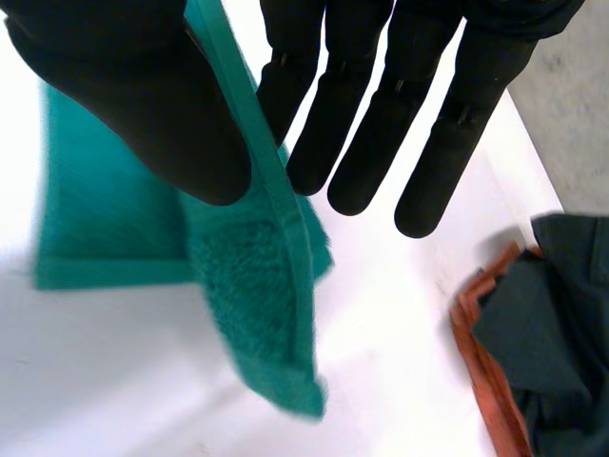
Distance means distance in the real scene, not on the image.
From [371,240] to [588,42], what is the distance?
0.483 meters

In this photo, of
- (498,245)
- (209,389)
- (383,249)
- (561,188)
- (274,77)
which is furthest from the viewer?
(561,188)

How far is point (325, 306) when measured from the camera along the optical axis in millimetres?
291

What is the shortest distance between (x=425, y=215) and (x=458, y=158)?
0.067 feet

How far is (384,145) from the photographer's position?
129 millimetres

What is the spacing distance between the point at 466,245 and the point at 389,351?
174mm

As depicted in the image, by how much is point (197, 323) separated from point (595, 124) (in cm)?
63.0

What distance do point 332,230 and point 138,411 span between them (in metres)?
0.188

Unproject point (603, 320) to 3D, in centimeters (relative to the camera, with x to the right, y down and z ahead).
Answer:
(22.6, 7.1, 27.7)

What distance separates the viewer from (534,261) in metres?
0.366

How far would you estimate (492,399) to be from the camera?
0.348m

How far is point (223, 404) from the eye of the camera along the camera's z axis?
9.04 inches

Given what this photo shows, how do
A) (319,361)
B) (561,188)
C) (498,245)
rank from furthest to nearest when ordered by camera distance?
1. (561,188)
2. (498,245)
3. (319,361)

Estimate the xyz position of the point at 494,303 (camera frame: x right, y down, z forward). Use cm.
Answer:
(16.0, 6.4, 30.8)

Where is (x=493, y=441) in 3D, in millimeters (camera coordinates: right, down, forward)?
(180, 202, 347)

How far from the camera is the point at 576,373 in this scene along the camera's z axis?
0.280 meters

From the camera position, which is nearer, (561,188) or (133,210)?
(133,210)

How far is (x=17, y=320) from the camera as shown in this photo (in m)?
0.186

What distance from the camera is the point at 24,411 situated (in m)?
0.179

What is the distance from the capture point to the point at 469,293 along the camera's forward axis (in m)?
0.374

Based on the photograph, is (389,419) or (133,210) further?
(389,419)

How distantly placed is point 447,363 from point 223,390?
0.220 m

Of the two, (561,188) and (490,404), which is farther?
(561,188)
